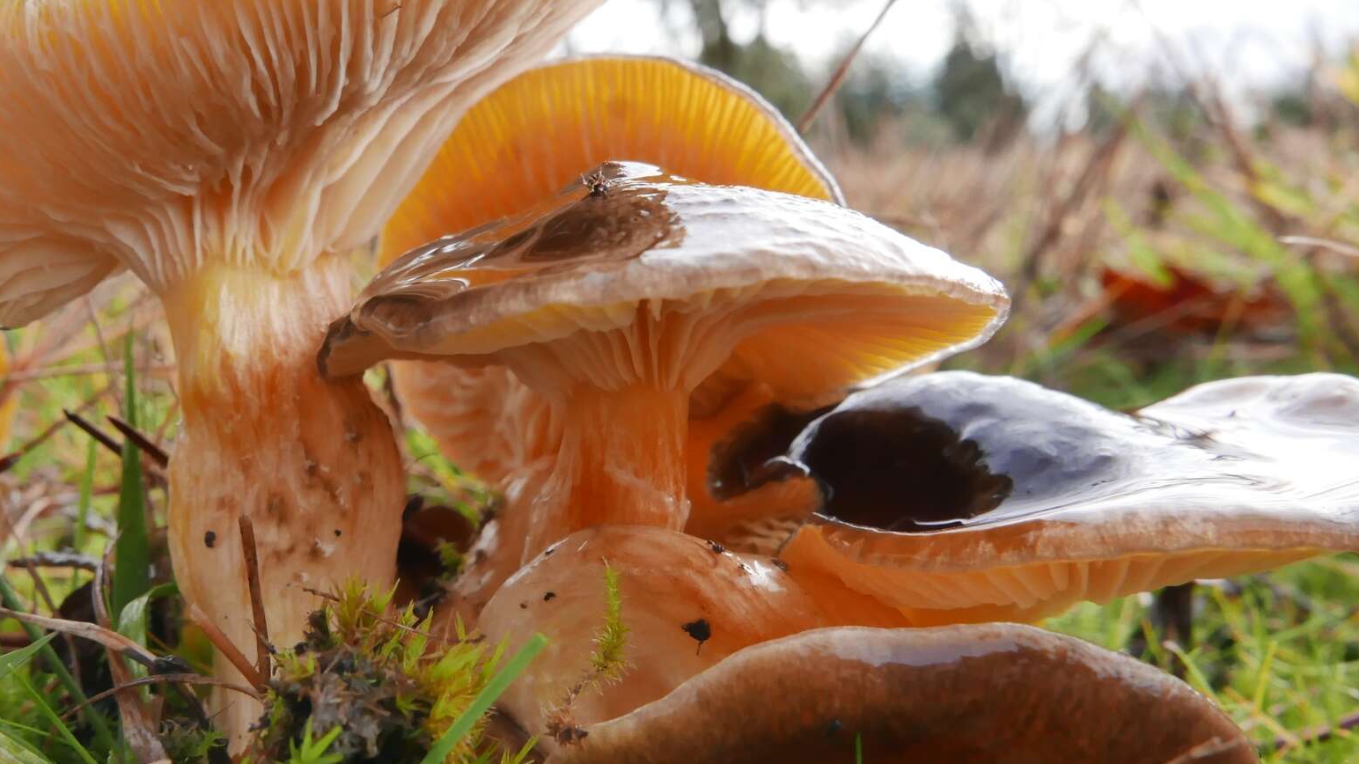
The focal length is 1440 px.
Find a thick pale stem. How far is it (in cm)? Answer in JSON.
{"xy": [274, 452], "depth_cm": 14.7}
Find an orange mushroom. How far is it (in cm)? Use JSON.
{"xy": [232, 180], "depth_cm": 15.0}
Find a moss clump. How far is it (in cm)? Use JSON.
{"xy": [365, 739], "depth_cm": 10.9}
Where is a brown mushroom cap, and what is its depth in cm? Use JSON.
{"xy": [921, 743], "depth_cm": 11.0}
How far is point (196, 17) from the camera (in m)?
0.127
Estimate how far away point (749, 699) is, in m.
0.108
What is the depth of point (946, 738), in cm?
11.0
